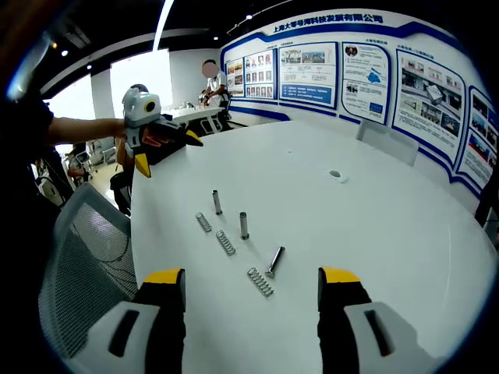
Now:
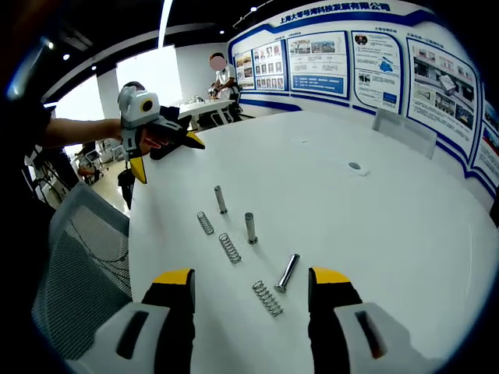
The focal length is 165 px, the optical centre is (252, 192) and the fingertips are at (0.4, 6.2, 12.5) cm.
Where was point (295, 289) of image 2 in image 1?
[281, 274]
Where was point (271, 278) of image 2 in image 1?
[262, 266]
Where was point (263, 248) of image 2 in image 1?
[254, 243]
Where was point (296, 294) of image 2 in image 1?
[283, 279]
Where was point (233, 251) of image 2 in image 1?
[228, 245]
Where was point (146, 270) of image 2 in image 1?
[149, 264]
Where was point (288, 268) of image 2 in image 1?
[275, 258]
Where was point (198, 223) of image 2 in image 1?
[197, 222]
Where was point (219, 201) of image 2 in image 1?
[215, 203]
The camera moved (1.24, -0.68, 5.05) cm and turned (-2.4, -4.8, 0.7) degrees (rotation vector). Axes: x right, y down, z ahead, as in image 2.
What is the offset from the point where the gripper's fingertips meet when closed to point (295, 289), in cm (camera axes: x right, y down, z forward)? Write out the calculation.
Same point in image 1: (281, 274)
Lens distortion: too large to triangulate
Depth ~ 18.2 cm
Right of the camera ~ 5.5 cm
Down from the camera ~ 12.5 cm
From the fingertips = (right, down, depth) - fingertips = (5.5, 12.5, 18.2) - (0.4, 6.2, 12.5) = (5.1, 6.3, 5.7) cm
Between the fingers? no
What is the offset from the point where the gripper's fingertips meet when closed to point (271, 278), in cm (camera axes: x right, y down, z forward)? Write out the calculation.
Same point in image 1: (262, 266)
Lens distortion: too large to triangulate
Depth ~ 20.0 cm
Right of the camera ~ 2.6 cm
Down from the camera ~ 11.6 cm
From the fingertips = (right, down, depth) - fingertips = (2.6, 11.6, 20.0) - (0.4, 6.2, 12.5) = (2.2, 5.4, 7.5) cm
Between the fingers? no
